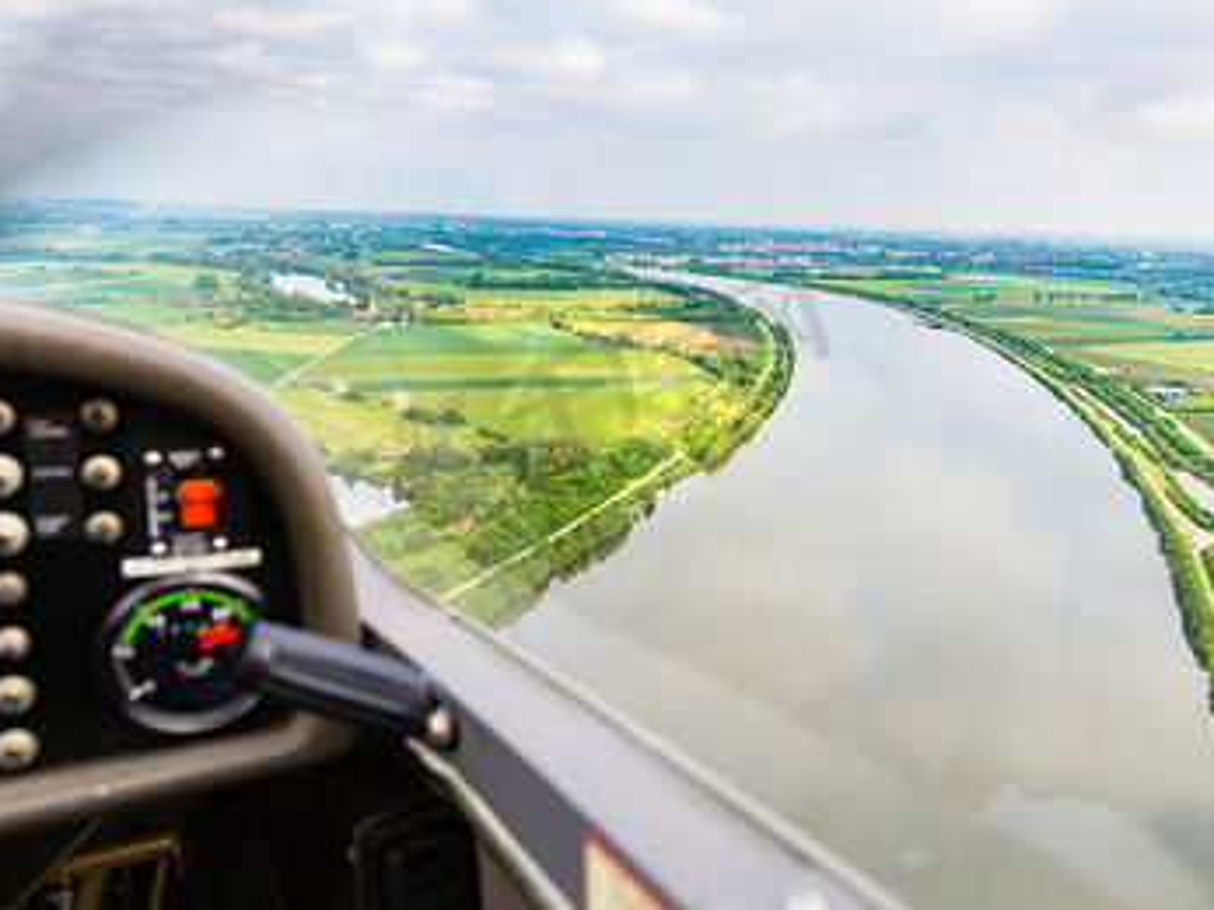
the gauge dial near [180, 652] depth (from camera): 49 cm.
camera range to the spot at [148, 712]: 49 cm.
est. distance the spot at [148, 582] to the gauge dial near [180, 652]: 4 cm.
